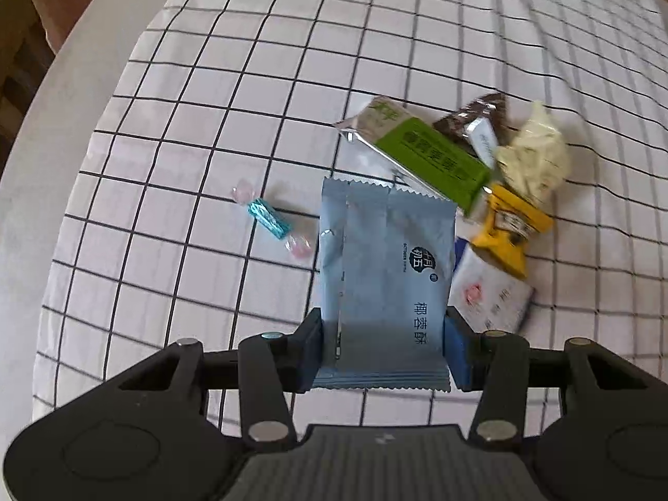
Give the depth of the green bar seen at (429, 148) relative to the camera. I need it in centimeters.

Roughly 28.1 centimeters.

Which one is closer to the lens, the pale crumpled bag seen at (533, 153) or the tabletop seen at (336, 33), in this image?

The pale crumpled bag.

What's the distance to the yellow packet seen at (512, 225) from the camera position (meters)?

Roughly 0.270 meters.

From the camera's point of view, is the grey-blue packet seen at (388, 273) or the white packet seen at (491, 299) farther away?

The white packet.

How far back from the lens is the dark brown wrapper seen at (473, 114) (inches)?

Roughly 11.1 inches.

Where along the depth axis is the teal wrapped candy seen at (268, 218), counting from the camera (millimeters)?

Roughly 257 millimeters.

